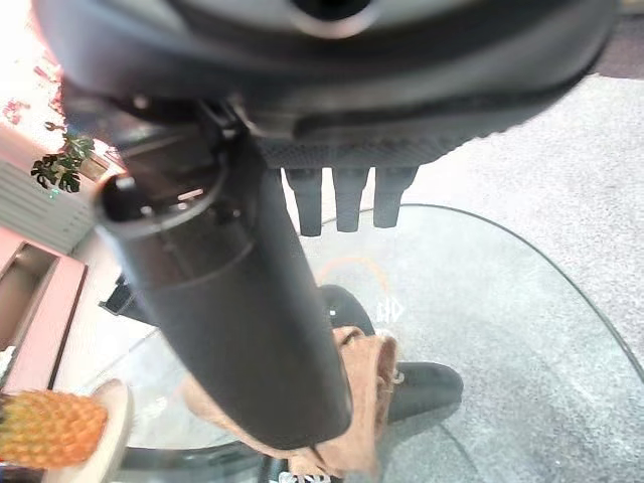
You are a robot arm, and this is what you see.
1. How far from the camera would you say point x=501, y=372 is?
~49.6 cm
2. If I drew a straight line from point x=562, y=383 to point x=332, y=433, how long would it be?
~50.3 cm
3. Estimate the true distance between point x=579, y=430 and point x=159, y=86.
~59.1 cm
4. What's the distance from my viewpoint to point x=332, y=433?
~11.2 cm
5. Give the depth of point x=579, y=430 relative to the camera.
~41.0 cm
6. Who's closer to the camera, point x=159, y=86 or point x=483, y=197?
point x=159, y=86
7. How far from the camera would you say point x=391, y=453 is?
~52.9 cm
